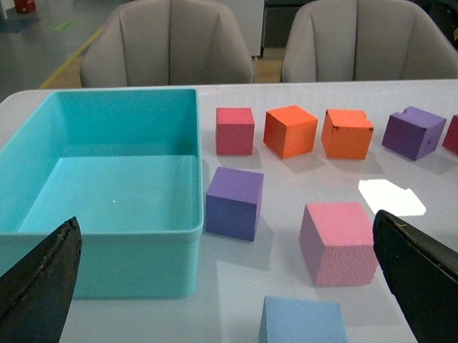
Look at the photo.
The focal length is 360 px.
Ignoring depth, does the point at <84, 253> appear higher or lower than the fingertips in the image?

lower

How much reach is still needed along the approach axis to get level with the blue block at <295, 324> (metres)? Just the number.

0.085

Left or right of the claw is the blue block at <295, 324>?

right

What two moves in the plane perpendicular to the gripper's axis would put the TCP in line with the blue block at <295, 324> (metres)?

0.075 to the right, 0.186 down

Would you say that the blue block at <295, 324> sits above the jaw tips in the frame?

no

